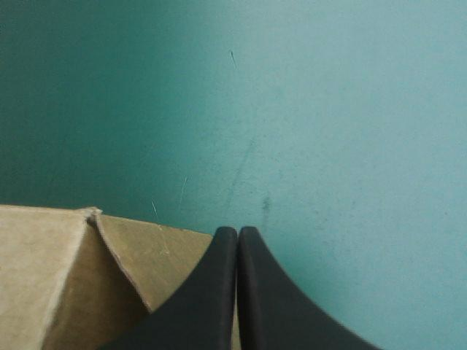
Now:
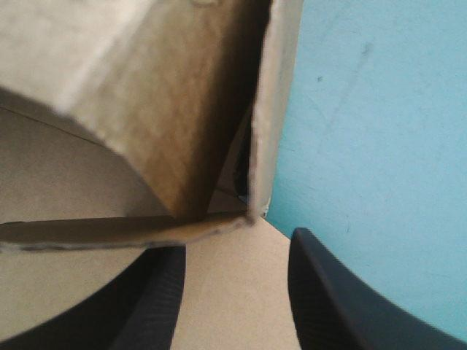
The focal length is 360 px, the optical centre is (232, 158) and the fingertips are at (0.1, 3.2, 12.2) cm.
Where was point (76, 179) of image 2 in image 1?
out of view
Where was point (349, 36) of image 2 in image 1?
[249, 197]
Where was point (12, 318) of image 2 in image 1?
out of view
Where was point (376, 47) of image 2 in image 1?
[272, 199]
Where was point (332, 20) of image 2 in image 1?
[231, 188]
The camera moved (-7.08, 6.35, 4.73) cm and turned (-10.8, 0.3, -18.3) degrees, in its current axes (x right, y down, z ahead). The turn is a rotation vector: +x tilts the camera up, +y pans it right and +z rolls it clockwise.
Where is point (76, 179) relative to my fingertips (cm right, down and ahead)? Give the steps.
Same point in image 1: out of view, so can't triangulate
Depth ~ 25.7 cm
Right of the camera = (x - centre x) * depth / focal length = (76 - 232) * 25.7 / 360 = -11.1 cm
Down from the camera = (y - centre y) * depth / focal length = (179 - 158) * 25.7 / 360 = 1.5 cm
From the fingertips = (right, down, depth) - fingertips = (-11.1, 1.5, 25.7) - (0.1, 3.2, 12.2) = (-11.2, -1.7, 13.5) cm
Is that point where the fingertips would close? no
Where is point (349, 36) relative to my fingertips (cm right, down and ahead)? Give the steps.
Same point in image 1: (249, 197)
Lens distortion: small
Corrected for the turn = (249, 197) rotated by (10.8, -0.3, 18.3) degrees = (245, 133)
Disparity in x = 245 - 349 = -104 px
Pixels from centre = 245 - 232 = 13 px
Depth = (focal length * move right - pixels from centre * move ahead) / disparity = (360 * (-7.08) - 13 * 4.73) / (-104) = (-2548.8 - 61.49) / (-104) = -2610.29 / (-104) = 25.1 cm
Right of the camera = (x - centre x) * depth / focal length = (349 - 232) * 25.1 / 360 = 8.2 cm
Down from the camera = (y - centre y) * depth / focal length = (36 - 158) * 25.1 / 360 = -8.5 cm
From the fingertips = (right, down, depth) - fingertips = (8.2, -8.5, 25.1) - (0.1, 3.2, 12.2) = (8.1, -11.7, 12.9) cm
Is that point where the fingertips would close? no
